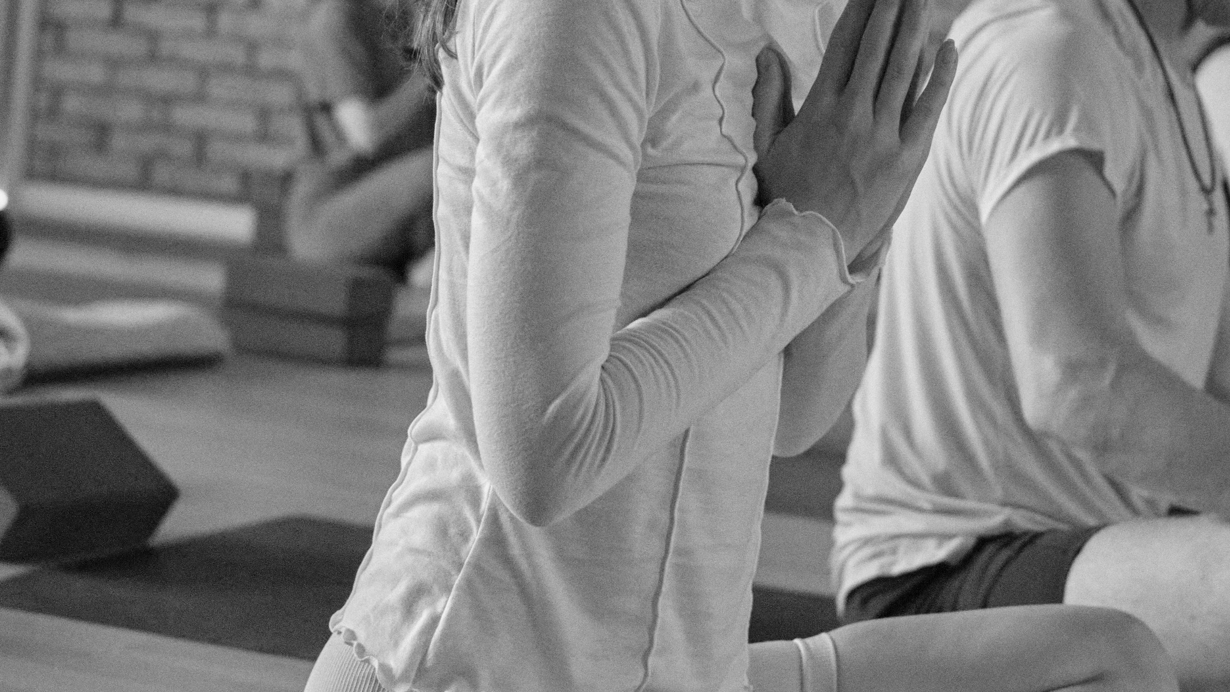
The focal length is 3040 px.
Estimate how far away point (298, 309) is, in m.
5.058
